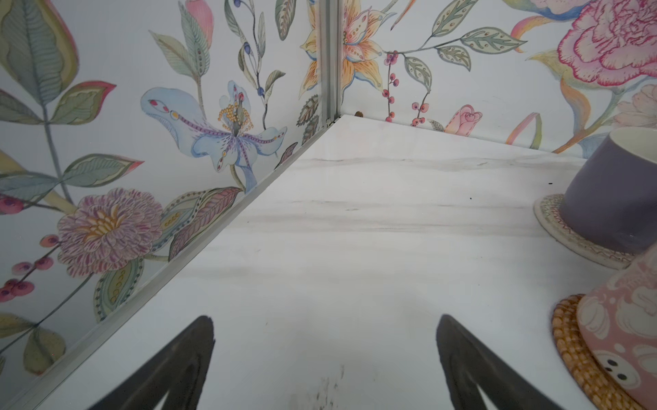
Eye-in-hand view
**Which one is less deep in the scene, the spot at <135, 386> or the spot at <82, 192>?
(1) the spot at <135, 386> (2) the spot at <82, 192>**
(1)

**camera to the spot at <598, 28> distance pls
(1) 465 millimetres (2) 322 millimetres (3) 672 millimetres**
(2)

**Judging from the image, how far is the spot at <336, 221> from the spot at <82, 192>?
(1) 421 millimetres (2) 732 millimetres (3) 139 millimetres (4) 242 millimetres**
(4)

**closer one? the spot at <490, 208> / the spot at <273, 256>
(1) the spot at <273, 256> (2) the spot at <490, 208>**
(1)

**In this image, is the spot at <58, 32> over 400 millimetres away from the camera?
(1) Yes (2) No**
(2)

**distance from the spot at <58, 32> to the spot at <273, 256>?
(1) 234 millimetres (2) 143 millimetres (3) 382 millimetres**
(1)

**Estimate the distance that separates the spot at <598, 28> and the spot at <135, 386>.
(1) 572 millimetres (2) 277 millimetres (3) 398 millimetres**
(1)

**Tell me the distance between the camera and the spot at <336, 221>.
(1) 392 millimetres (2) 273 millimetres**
(2)

